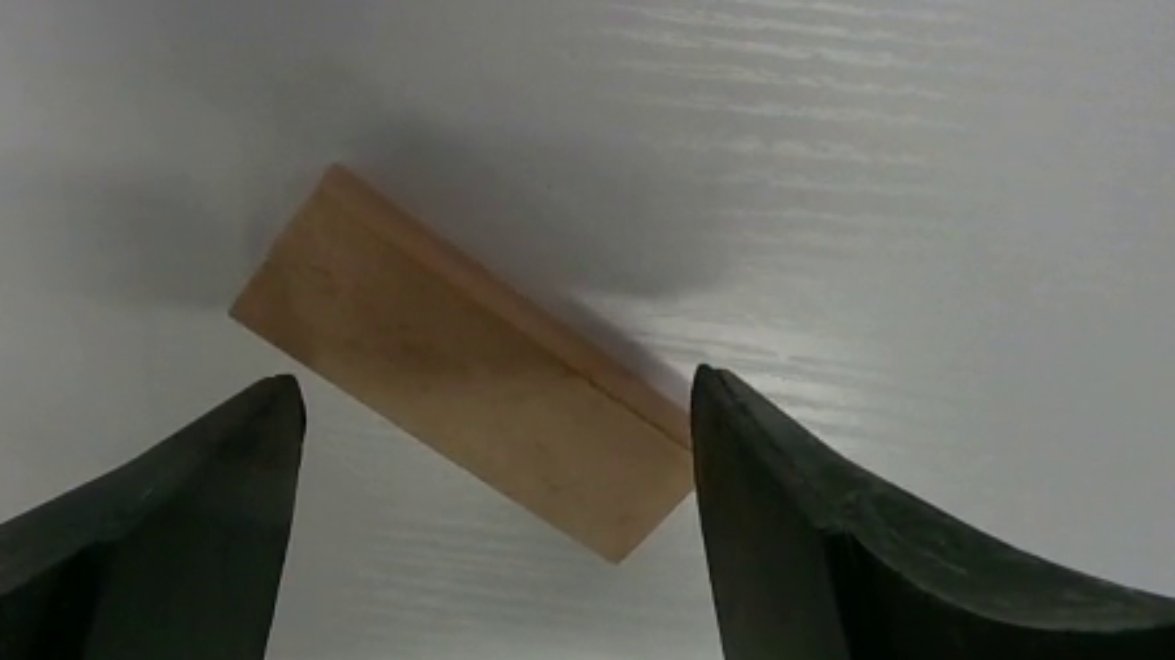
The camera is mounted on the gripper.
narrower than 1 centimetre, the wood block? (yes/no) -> No
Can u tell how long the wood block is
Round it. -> A ruler laid along the wood block would read about 7 centimetres.
